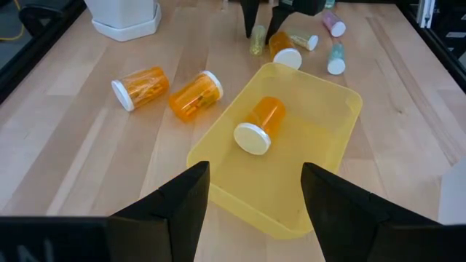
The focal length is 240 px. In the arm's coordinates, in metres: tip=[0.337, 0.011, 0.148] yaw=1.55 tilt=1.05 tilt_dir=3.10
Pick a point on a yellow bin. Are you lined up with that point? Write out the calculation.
Yellow bin: pixel (256, 190)
Spot straight below the gripper: (241, 256)
Offset right in the image: about 0.018 m
Offset up in the image: about 0.069 m
Image right, in the arm's axes = (cos(yaw), sin(yaw)) = (cos(1.55), sin(1.55)) = (0.021, 1.000)
Image up, in the arm's axes = (-sin(yaw), cos(yaw)) = (-1.000, 0.021)
Move = offset right * image right + offset up * image up = 0.018 * (0.021, 1.000) + 0.069 * (-1.000, 0.021) = (-0.069, 0.019) m
New position = tip + move = (0.337, 0.011) + (-0.069, 0.019) = (0.268, 0.030) m
Length of the move = sqrt((-0.069)^2 + 0.019^2) = 0.072 m
Lined up (within 0.02 m)? 0.072 >= 0.02, so no
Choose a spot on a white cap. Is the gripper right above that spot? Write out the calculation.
White cap: pixel (251, 137)
Spot straight below the gripper: (241, 256)
Offset right in the image: about 0.012 m
Offset up in the image: about 0.119 m
Image right, in the arm's axes = (cos(yaw), sin(yaw)) = (cos(1.55), sin(1.55)) = (0.021, 1.000)
Image up, in the arm's axes = (-sin(yaw), cos(yaw)) = (-1.000, 0.021)
Move = offset right * image right + offset up * image up = 0.012 * (0.021, 1.000) + 0.119 * (-1.000, 0.021) = (-0.119, 0.014) m
New position = tip + move = (0.337, 0.011) + (-0.119, 0.014) = (0.218, 0.025) m
Length of the move = sqrt((-0.119)^2 + 0.014^2) = 0.120 m
Lined up (within 0.02 m)? 0.120 >= 0.02, so no
